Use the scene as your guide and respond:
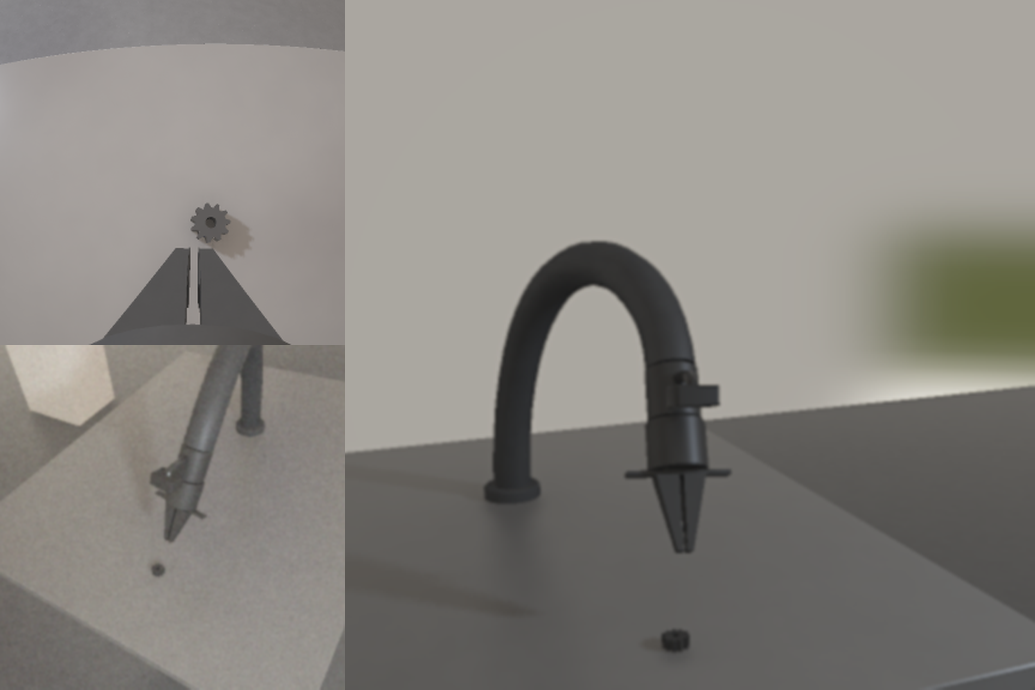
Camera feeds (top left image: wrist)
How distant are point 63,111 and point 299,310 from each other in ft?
0.908

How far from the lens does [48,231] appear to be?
0.248 m

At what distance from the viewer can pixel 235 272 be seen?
240mm

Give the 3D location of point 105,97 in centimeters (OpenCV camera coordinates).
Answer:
(-6.2, -7.0, 28.2)

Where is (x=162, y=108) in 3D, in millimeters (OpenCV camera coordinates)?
(-9, -58, 279)

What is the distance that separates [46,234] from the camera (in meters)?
0.247

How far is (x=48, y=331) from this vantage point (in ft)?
0.737

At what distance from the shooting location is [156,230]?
0.249 metres

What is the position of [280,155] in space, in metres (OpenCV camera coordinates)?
(0.097, -0.016, 0.268)

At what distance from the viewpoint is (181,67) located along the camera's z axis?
0.292 metres

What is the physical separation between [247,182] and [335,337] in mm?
163

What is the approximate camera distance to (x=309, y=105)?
28.3 cm

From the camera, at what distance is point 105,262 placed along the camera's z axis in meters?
0.242

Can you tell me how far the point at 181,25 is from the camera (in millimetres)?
1431
